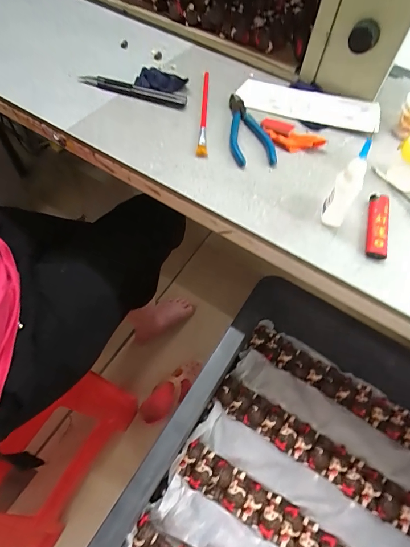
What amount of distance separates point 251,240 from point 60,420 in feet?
2.62

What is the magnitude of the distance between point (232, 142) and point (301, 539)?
0.45 metres

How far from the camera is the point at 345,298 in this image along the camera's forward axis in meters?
0.32

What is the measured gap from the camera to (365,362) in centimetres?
44.7

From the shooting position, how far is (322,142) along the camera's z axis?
15.31 inches

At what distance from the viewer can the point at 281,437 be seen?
1.429 ft

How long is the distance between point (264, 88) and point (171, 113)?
12.9 centimetres

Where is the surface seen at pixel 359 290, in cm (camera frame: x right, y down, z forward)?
(13.9, 1.6, 30.7)

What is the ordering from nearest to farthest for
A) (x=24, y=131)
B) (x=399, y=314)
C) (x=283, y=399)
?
(x=399, y=314)
(x=283, y=399)
(x=24, y=131)

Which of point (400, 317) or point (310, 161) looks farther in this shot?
point (310, 161)

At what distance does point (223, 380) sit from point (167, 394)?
0.48 m

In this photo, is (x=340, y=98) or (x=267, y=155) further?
(x=340, y=98)

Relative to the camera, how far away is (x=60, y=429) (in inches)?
35.27

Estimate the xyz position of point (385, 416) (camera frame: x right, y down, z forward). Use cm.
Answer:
(24.0, 19.0, 45.5)

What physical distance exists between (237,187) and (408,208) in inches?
7.05

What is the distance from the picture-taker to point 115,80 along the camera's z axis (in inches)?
17.00

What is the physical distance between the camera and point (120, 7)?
53.9 centimetres

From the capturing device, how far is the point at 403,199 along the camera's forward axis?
1.195 feet

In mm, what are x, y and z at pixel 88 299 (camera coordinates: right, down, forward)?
(-169, 38, 497)

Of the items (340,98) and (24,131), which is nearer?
(340,98)

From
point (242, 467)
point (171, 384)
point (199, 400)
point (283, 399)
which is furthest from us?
point (171, 384)

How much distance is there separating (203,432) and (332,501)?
167mm

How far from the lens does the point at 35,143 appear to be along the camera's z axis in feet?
4.07
